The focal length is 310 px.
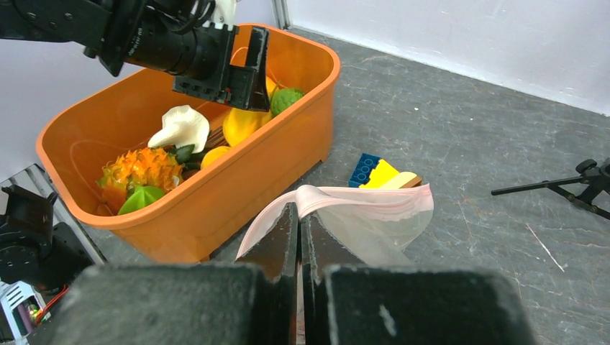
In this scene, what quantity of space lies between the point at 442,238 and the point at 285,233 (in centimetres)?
37.7

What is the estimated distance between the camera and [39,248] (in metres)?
0.372

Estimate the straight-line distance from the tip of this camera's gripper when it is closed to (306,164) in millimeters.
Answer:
340

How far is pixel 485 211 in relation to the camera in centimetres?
43.8

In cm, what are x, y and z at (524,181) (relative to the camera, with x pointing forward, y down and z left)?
(46.1, 1.2, -33.0)

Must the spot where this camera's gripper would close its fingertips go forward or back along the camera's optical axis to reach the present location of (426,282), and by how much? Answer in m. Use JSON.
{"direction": "back", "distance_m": 0.117}

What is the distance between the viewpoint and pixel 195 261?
1.347 ft

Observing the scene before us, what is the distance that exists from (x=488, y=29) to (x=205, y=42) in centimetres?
53.8

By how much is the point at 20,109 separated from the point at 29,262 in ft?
1.199

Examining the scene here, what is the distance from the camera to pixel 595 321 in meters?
0.337

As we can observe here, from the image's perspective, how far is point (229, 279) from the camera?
33mm

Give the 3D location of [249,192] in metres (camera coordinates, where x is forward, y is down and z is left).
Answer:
(0.411, 0.026, 0.071)

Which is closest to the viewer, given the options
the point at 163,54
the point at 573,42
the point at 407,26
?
the point at 163,54

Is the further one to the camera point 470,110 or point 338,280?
point 470,110

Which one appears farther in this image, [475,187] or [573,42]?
[573,42]

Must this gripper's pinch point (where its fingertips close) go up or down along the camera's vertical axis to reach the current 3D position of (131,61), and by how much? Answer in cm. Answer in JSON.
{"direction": "up", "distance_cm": 12.3}

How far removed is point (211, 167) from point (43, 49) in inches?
19.40

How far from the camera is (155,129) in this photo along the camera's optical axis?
1.764 feet

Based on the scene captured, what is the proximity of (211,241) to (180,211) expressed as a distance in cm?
9.3

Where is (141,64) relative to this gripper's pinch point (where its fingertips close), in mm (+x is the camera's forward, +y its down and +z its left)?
(151, -123, 156)

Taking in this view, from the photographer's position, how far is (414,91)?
628 millimetres

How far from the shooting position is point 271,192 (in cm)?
45.6

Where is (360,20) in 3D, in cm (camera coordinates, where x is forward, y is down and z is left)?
(76.0, -37.6, -14.1)

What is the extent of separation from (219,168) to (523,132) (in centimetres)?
50.5

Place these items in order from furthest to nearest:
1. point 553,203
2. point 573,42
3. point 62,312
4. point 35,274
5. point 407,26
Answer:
point 407,26 → point 573,42 → point 553,203 → point 35,274 → point 62,312

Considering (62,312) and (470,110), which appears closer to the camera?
(62,312)

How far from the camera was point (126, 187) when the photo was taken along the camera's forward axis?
1.294 feet
